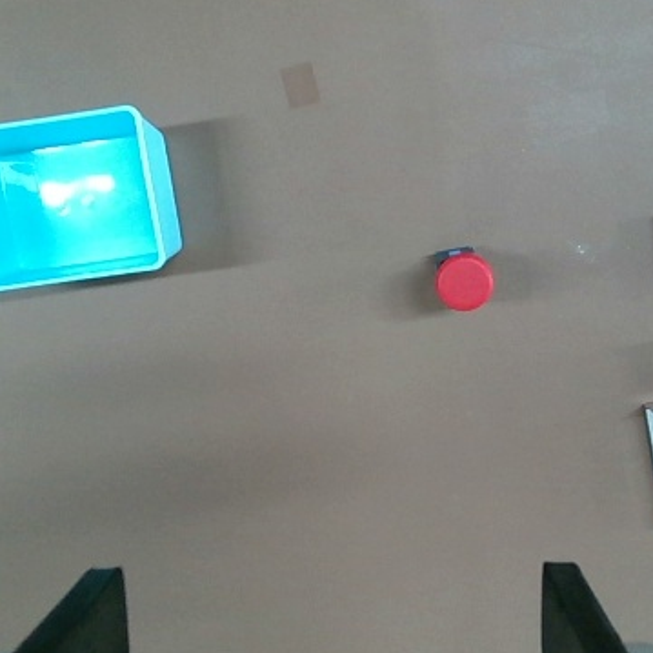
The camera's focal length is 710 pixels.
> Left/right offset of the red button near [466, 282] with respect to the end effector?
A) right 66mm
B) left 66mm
A
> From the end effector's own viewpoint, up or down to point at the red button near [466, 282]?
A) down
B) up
B
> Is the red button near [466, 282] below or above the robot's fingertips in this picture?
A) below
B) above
B
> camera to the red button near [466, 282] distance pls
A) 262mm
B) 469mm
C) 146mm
B
